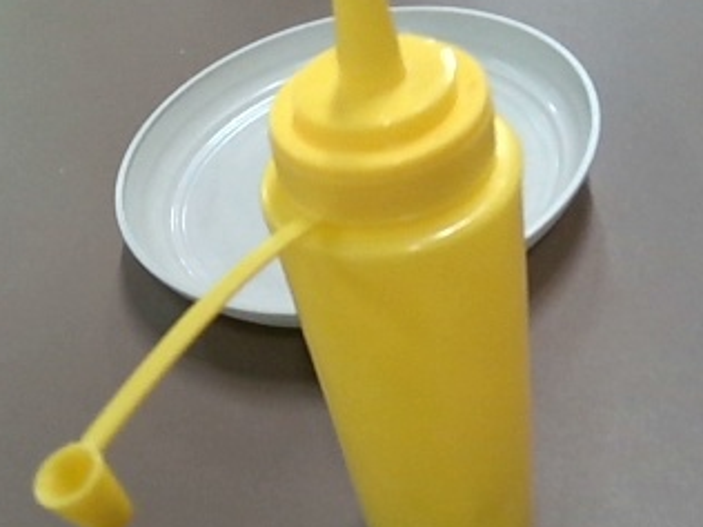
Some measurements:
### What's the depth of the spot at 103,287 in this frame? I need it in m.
0.357 m

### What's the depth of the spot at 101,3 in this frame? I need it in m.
0.552 m

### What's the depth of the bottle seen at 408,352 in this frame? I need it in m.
0.159 m

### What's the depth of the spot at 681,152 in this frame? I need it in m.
0.348 m

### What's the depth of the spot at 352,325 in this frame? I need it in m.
0.156 m

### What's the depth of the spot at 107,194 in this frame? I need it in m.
0.404 m

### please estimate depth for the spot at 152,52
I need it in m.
0.494 m

